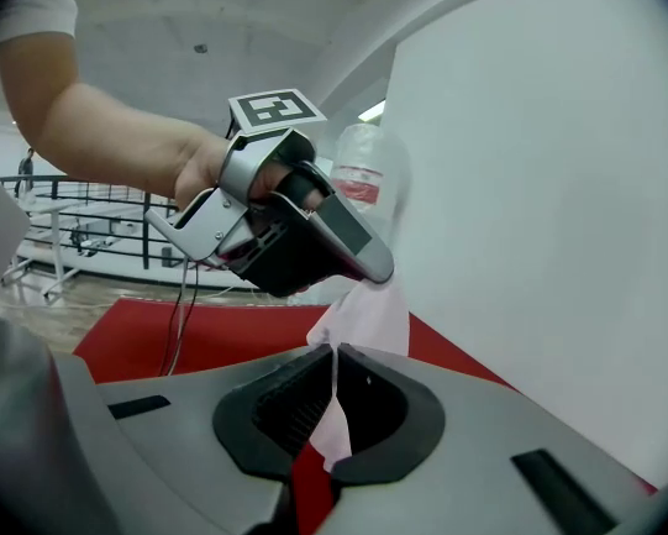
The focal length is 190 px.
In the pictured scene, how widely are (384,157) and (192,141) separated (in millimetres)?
533

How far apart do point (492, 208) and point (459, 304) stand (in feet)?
0.86

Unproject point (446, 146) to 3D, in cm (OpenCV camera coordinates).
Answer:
(36.2, -38.3, 47.3)

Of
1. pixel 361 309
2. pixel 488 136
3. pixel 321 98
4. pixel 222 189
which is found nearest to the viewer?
pixel 222 189

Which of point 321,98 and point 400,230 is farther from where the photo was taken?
point 321,98

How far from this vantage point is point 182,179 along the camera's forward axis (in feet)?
0.37

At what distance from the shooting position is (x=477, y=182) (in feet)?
1.30

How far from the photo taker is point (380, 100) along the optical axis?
7.569 ft

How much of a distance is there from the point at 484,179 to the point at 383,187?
28.6cm

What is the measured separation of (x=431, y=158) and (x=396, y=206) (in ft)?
0.70

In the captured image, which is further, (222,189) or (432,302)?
(432,302)

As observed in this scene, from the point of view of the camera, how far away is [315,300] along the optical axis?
523 mm

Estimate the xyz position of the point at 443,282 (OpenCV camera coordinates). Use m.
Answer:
(0.313, 0.045, 0.487)

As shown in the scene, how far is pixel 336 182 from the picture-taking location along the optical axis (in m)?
0.54

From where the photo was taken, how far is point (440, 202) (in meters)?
0.50

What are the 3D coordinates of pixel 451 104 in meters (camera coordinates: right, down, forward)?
(0.399, -0.544, 0.432)

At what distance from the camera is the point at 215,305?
14.93 inches

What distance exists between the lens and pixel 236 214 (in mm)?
108

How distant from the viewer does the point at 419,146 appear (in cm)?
57.0

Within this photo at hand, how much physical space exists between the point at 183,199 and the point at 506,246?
0.57 meters

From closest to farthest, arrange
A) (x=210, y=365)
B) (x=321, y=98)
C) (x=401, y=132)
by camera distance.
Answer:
(x=210, y=365), (x=401, y=132), (x=321, y=98)

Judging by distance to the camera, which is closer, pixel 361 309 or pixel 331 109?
pixel 361 309

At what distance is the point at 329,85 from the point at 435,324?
2185mm
